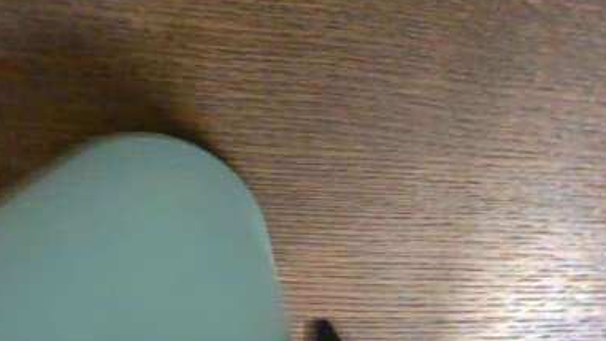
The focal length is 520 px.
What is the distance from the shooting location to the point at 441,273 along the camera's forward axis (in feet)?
0.484

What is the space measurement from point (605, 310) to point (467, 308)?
43 millimetres

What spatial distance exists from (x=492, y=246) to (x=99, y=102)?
0.364ft

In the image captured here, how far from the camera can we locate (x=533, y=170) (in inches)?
5.34

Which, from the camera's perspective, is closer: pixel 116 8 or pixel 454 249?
pixel 116 8

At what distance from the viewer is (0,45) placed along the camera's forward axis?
0.380 feet

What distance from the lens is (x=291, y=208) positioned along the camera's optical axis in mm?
137

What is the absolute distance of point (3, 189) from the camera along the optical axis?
0.130 m

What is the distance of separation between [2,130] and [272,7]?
2.84 inches

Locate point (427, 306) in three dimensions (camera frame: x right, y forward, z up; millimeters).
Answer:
(37, 152, -40)

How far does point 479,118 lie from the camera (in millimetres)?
129

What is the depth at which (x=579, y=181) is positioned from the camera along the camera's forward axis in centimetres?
13.8

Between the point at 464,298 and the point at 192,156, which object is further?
the point at 464,298

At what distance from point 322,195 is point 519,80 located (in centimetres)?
5.7

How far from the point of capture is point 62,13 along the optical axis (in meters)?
0.114

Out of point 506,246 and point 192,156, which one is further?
point 506,246

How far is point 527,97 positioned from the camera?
0.417 feet

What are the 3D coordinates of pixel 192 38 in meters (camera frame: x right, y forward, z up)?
(-0.025, 0.118, 0.030)

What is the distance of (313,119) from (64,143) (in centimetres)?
6.2

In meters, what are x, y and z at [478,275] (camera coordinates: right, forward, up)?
(0.050, 0.148, -0.030)
